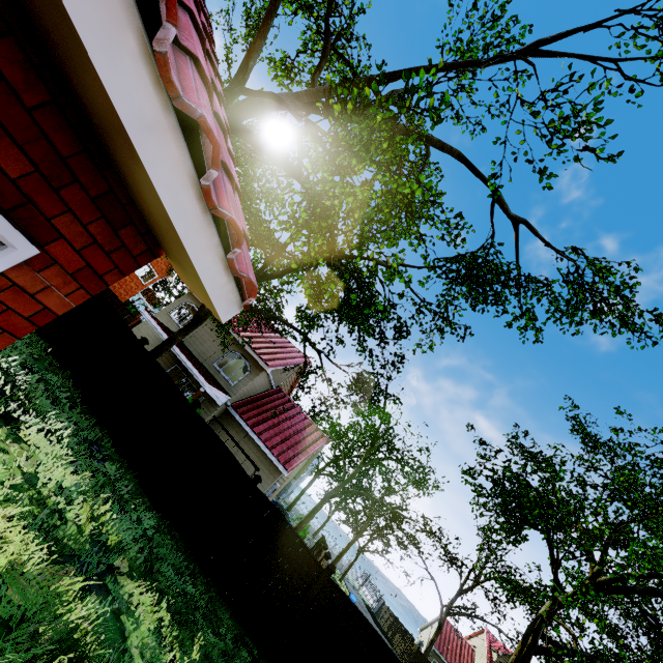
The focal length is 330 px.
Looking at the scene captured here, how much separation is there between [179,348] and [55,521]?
1324 centimetres

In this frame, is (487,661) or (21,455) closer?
(21,455)

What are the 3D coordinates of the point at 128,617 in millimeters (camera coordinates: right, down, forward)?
(-3191, 4513, 5223)

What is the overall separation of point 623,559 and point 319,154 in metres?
12.0

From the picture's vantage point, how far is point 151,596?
590cm

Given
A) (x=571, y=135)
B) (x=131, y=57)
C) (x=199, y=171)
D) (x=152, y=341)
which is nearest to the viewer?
(x=131, y=57)

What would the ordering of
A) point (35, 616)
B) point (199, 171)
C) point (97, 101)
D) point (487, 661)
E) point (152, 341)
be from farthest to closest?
point (487, 661) > point (152, 341) > point (35, 616) > point (199, 171) > point (97, 101)

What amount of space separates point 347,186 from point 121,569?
32.5ft

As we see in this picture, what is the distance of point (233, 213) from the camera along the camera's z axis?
6.30ft

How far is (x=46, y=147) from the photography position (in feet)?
5.41

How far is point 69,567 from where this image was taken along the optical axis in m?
4.56

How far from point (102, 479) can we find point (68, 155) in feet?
26.0

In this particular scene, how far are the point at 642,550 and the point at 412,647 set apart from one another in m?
42.6

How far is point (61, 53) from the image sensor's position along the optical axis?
1.29 m

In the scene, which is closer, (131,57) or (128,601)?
(131,57)

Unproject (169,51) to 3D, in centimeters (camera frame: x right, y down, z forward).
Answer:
(-68, -117, 139)

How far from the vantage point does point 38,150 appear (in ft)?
5.38

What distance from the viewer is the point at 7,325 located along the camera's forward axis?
2074 mm

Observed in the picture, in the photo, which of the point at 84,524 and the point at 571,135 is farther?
the point at 571,135

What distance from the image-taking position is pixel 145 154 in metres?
1.41

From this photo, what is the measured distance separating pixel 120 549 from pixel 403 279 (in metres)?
8.89

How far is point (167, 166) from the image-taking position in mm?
1506

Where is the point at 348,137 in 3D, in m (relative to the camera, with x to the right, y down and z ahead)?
(0.51, -5.81, 9.92)
